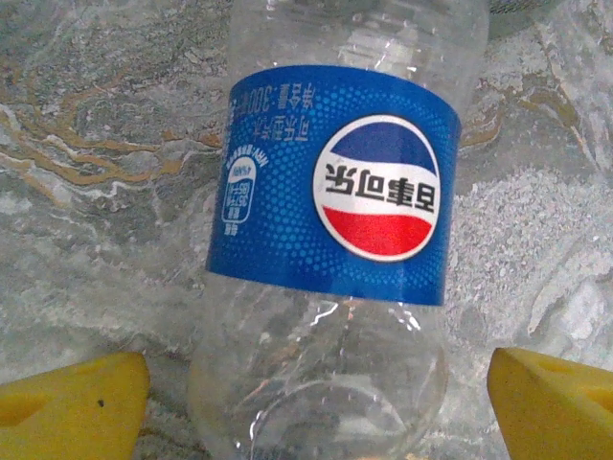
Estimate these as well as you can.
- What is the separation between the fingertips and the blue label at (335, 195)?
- about 4.9 cm
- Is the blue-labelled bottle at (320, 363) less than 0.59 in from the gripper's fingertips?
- no
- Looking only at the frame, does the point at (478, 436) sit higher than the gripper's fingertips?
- no
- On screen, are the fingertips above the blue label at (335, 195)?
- no
